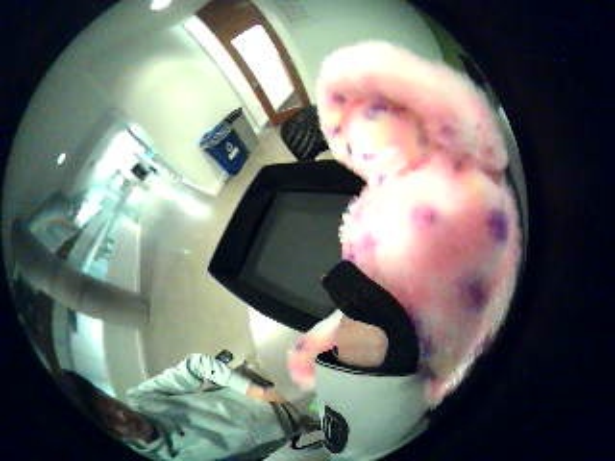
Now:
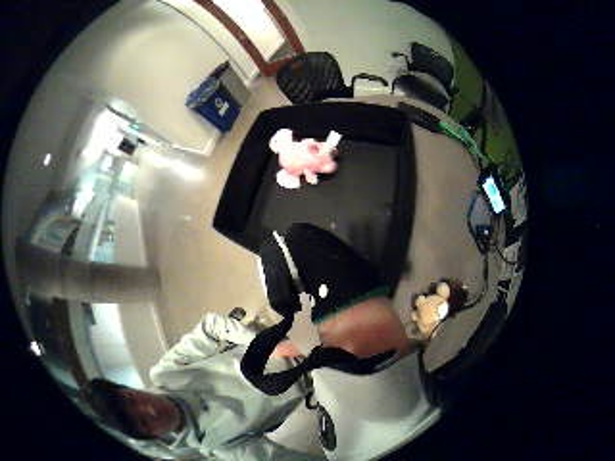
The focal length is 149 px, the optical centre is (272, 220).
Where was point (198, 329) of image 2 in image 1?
[183, 366]
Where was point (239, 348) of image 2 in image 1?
[224, 391]
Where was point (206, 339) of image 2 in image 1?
[189, 375]
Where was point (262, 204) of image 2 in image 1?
[259, 250]
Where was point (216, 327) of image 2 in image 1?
[201, 367]
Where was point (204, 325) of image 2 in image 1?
[189, 363]
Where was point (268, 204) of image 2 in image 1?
[265, 251]
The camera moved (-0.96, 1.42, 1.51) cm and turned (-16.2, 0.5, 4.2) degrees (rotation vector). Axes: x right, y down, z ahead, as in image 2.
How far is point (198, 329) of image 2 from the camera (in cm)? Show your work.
Match in image 1: (183, 366)
Lens distortion: too large to triangulate
Estimated depth ≈ 46.4 cm
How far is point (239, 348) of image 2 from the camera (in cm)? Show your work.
Match in image 1: (224, 391)
Lens distortion: too large to triangulate
Estimated depth ≈ 47.6 cm
